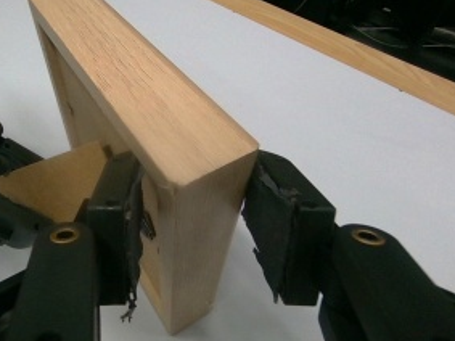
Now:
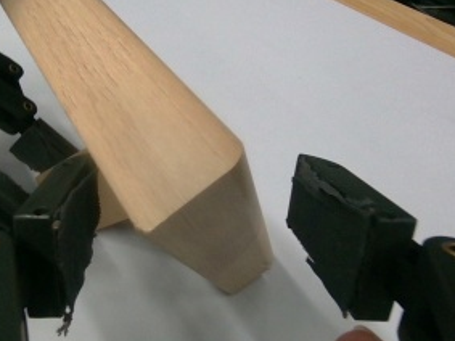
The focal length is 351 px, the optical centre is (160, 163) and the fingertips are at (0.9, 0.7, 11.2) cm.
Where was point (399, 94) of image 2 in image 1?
[332, 116]
